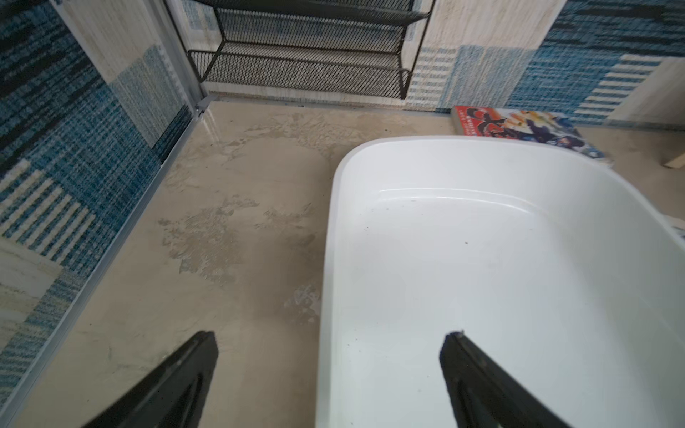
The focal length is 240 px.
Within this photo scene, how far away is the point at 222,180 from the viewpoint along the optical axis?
0.364 m

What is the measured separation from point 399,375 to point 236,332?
0.553 ft

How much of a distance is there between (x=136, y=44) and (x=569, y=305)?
67.1cm

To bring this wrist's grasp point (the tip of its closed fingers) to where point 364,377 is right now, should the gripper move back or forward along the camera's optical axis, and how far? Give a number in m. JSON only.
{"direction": "forward", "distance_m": 0.134}

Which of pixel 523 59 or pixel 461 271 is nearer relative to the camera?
pixel 461 271

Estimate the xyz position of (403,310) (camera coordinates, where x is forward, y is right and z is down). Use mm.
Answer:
(262, 77, 105)

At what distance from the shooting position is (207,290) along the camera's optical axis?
274 mm

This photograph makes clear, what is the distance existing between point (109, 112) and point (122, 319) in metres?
0.273

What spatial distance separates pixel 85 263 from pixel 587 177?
63.7cm

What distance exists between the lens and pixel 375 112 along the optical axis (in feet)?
1.545

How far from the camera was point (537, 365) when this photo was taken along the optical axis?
0.234m

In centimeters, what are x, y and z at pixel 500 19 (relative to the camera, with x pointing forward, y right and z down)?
(38.0, 26.7, -28.0)

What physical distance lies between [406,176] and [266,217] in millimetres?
197

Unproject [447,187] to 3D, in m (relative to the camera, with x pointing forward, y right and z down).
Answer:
(0.336, 0.162, -0.027)

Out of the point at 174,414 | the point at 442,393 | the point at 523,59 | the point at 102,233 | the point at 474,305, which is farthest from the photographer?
the point at 523,59

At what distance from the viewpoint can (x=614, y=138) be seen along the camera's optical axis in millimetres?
431

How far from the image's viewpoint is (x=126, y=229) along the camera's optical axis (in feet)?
1.034

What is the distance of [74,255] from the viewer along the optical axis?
12.17 inches

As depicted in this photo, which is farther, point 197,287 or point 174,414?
point 197,287

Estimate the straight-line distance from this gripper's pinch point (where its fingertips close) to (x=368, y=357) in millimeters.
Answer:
173

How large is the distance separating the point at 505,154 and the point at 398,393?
277 mm

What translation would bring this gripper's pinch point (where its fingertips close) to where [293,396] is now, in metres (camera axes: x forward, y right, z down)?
(0.127, -0.036, 0.113)

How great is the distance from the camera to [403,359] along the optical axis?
0.779 ft

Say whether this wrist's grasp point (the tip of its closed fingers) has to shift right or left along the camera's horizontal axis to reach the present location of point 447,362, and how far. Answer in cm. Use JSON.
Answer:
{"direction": "right", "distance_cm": 4.4}

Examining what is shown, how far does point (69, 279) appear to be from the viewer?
0.302m

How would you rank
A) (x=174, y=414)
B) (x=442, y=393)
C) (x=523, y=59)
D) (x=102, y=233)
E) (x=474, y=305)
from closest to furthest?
(x=174, y=414)
(x=442, y=393)
(x=474, y=305)
(x=102, y=233)
(x=523, y=59)

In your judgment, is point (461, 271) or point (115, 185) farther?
point (115, 185)
